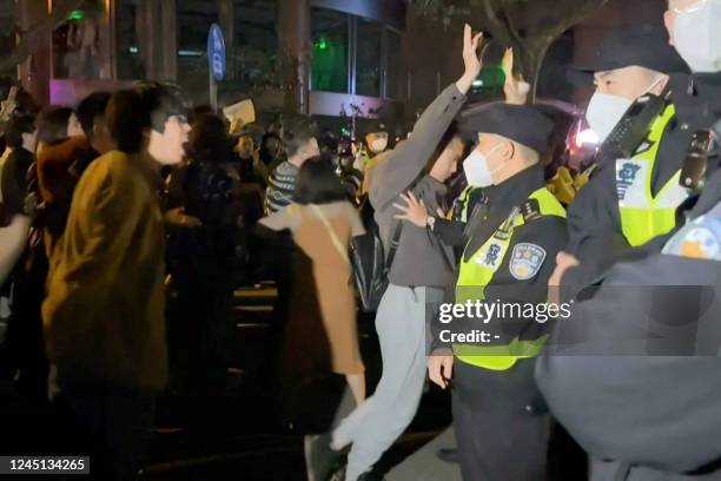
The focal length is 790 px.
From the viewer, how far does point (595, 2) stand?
3.21 m

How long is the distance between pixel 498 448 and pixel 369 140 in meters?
3.08

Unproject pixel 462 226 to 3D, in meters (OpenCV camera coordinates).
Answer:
(0.35, -0.05, 2.76)

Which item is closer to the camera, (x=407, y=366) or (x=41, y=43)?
(x=407, y=366)

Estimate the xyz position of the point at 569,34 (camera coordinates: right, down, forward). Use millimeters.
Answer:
(805, -791, 3059)

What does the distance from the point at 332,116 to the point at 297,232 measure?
415 cm

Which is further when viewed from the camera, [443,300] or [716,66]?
[443,300]

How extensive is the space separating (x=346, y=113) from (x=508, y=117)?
175 inches

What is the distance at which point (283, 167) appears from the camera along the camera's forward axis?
3.59 meters

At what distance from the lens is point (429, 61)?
321cm

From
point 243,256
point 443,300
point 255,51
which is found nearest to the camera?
point 443,300

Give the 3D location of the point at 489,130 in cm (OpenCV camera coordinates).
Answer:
(40, -34, 248)

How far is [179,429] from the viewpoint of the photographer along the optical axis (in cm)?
397

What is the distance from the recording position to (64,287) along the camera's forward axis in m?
2.41

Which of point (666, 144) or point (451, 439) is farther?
point (451, 439)

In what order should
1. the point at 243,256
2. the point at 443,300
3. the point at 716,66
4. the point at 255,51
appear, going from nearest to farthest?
1. the point at 716,66
2. the point at 443,300
3. the point at 243,256
4. the point at 255,51

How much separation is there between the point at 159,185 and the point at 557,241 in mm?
1395

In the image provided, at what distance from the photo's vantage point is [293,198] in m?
3.29

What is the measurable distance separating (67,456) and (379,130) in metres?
2.83

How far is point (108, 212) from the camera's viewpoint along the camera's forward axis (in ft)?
7.66

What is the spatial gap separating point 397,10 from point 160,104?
78.0 inches

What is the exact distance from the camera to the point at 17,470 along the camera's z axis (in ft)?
8.66

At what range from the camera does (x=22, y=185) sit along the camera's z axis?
336cm
